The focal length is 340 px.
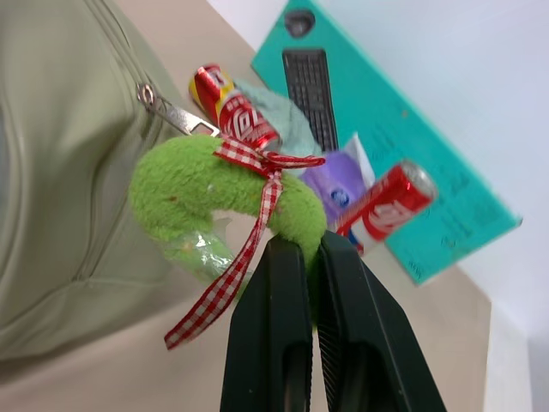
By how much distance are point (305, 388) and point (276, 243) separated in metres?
0.032

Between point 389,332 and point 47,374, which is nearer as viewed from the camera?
point 389,332

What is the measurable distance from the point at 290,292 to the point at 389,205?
308 mm

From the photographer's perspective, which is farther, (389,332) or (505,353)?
(505,353)

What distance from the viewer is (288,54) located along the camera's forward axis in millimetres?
585

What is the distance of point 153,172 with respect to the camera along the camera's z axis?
0.092 meters

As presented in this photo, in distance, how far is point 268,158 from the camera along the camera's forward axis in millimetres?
90

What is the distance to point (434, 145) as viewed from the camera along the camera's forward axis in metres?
0.459

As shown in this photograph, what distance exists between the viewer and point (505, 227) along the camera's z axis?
412 millimetres

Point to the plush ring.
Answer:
[198, 184]

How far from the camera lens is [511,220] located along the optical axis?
40.9 cm

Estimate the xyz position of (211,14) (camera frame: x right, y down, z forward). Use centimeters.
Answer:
(-11.9, -39.7, 69.8)

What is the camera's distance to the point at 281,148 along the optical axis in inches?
18.62

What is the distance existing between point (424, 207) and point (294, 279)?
312 millimetres

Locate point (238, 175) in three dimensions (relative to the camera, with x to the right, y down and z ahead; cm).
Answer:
(-0.8, -0.8, 9.0)

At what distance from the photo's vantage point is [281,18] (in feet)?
1.920

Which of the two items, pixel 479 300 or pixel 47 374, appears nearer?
pixel 47 374
